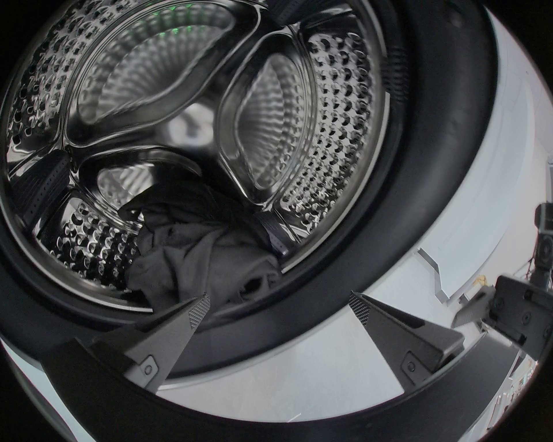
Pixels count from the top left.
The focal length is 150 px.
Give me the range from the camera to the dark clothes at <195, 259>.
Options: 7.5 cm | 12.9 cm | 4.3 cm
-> 12.9 cm
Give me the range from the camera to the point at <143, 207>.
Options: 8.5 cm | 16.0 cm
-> 16.0 cm
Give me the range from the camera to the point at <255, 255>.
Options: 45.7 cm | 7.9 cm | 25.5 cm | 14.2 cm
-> 14.2 cm
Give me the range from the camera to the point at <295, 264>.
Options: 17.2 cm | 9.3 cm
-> 17.2 cm
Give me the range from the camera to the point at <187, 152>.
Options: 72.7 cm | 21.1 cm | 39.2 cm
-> 21.1 cm
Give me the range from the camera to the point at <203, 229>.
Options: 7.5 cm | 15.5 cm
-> 15.5 cm
